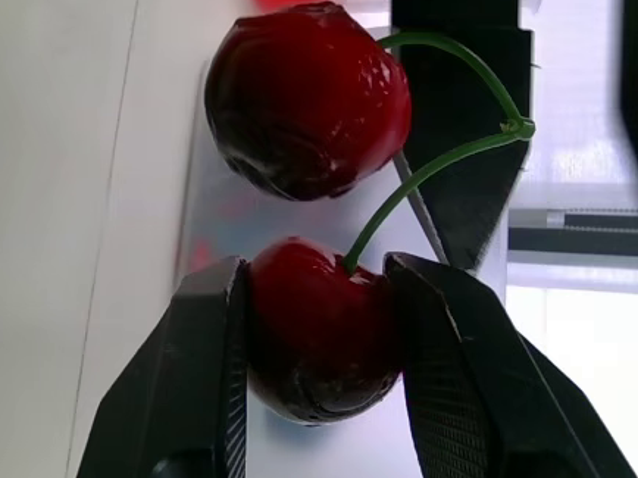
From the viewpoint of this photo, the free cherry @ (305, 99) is 8.8 centimeters away.
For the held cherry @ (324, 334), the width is 2.2 centimeters.
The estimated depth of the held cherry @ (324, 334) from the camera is 8.7 centimeters.
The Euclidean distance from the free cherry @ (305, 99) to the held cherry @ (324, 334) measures 3.6 centimeters.
